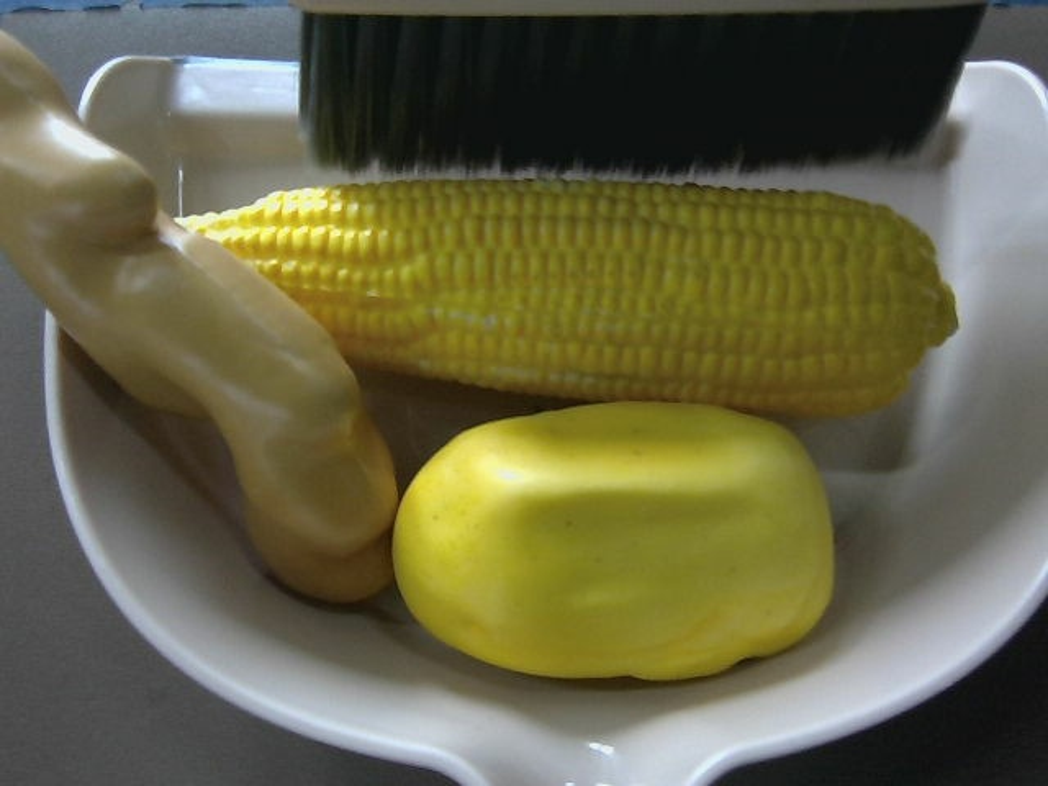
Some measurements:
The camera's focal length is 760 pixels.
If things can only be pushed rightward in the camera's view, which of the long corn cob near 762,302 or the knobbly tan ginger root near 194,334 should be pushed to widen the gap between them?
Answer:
The long corn cob.
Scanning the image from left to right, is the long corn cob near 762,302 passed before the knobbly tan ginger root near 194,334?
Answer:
No.
